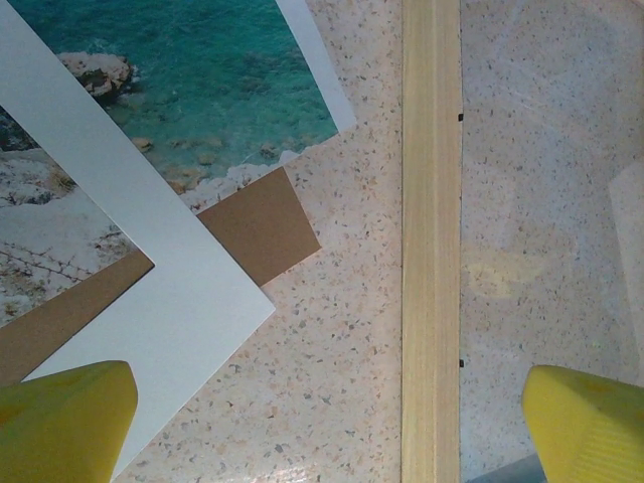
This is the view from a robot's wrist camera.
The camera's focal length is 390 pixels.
The real-world distance between the spot at pixel (16, 262) and the spot at pixel (552, 296) is approximately 33.2 cm.
In camera coordinates, the spot at pixel (496, 215) has a depth of 26.8 cm.
From where the picture was taken, the spot at pixel (16, 262) is about 13.3 cm away.
Of the two, the spot at pixel (438, 388) and the spot at pixel (85, 345), the one nearest the camera is the spot at pixel (85, 345).
The estimated depth of the spot at pixel (400, 260) from the camera is 22.3 cm.
From the spot at pixel (85, 345) to the spot at pixel (400, 260) it is 15.7 cm.
Measured from the camera, the spot at pixel (552, 296) is 30.1 cm away.
The distance from the spot at pixel (102, 150) to the spot at pixel (438, 388) is 18.8 cm.
